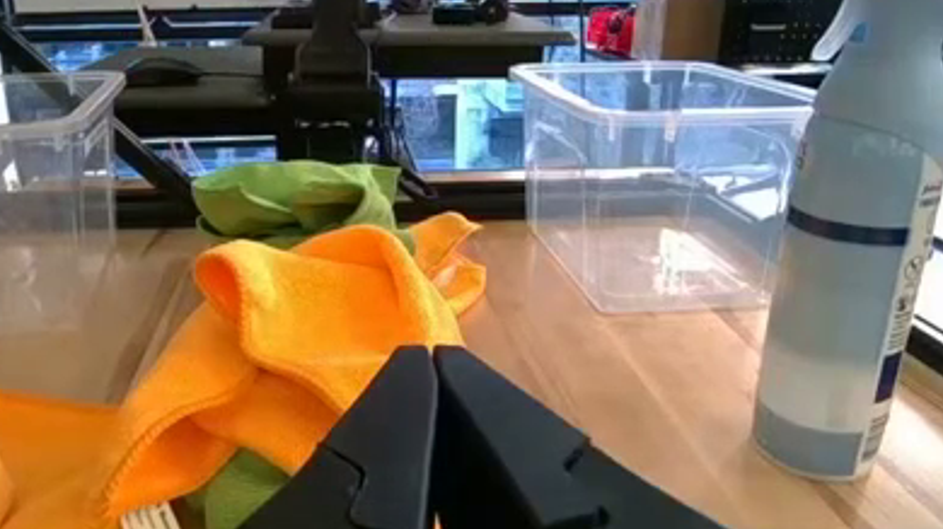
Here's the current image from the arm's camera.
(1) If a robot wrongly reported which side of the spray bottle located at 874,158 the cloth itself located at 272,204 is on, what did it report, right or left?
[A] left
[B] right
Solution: B
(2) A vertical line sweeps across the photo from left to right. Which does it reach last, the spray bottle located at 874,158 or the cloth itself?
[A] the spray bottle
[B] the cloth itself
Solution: A
